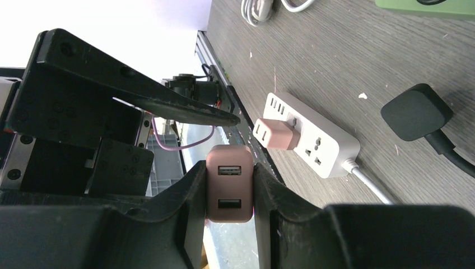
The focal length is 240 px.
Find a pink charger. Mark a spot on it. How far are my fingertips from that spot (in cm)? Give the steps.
Where the fingertips would meet: at (229, 167), depth ≈ 14.9 cm
Pink charger: at (229, 162), depth ≈ 12.7 cm
Forward = object depth - fingertip depth = 12.7 - 14.9 = -2.2 cm
Right of the fingertips ≈ 0.1 cm
Down from the fingertips ≈ -0.5 cm
Straight-line distance = √(forward² + right² + down²) = √((-2.2)² + 0.1² + (-0.5)²) = 2.3 cm
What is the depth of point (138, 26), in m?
0.755
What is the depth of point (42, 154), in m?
0.142
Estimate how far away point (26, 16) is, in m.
0.650
